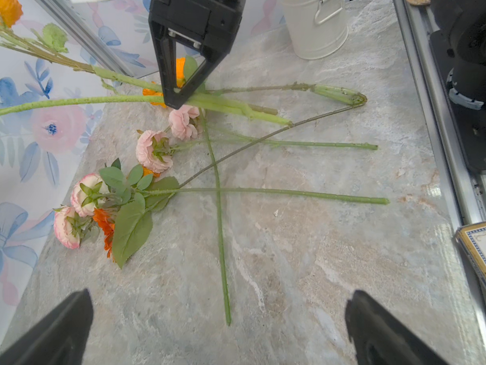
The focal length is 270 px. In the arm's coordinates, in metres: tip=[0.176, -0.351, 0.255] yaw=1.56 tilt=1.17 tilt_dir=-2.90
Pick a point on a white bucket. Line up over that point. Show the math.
White bucket: pixel (313, 6)
Spot straight below the gripper: (338, 343)
Offset right in the image ≈ 0.080 m (measured parallel to the ground, though from here the point appears left of the landing spot)
Offset up in the image ≈ 0.371 m
Image right, in the arm's axes = (cos(yaw), sin(yaw)) = (cos(1.56), sin(1.56)) = (0.011, 1.000)
Image up, in the arm's axes = (-sin(yaw), cos(yaw)) = (-1.000, 0.011)
Move = offset right × image right + offset up × image up = 0.080 × (0.011, 1.000) + 0.371 × (-1.000, 0.011) = (-0.370, 0.084) m
Goal = tip + move = (0.176, -0.351) + (-0.370, 0.084) = (-0.194, -0.267) m
Distance to move = √((-0.370)² + 0.084²) = 0.379 m
Lined up to begin with (within 0.02 m)? 0.379 ≥ 0.02, so no
